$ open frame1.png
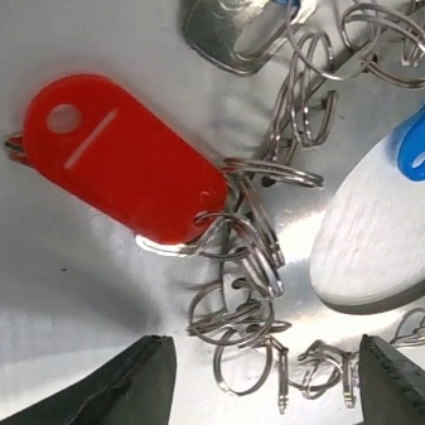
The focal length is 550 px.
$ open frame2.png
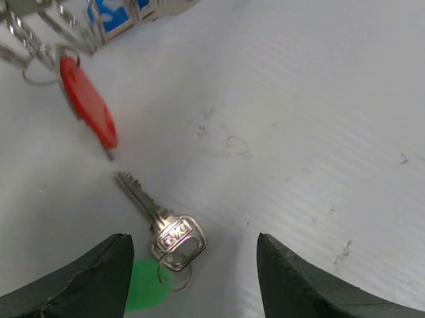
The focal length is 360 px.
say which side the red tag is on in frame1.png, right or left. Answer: left
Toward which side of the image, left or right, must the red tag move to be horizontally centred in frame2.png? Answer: right
